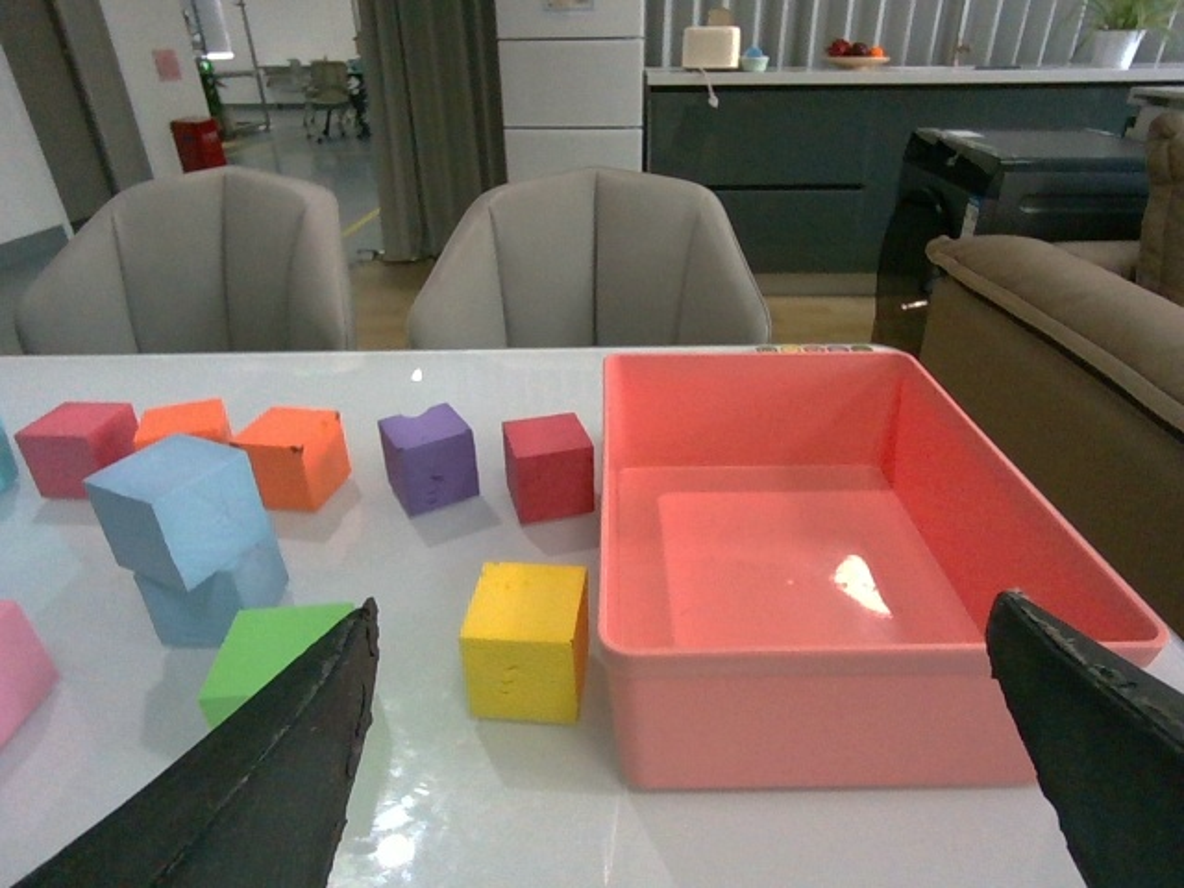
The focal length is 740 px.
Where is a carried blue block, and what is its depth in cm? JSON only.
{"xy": [178, 507], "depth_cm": 39.3}
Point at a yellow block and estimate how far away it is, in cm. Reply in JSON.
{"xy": [524, 633], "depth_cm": 37.6}
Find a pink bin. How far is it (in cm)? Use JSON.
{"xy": [816, 531], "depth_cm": 54.9}
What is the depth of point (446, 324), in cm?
97.2
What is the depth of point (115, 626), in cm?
48.0
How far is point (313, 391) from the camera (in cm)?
79.5
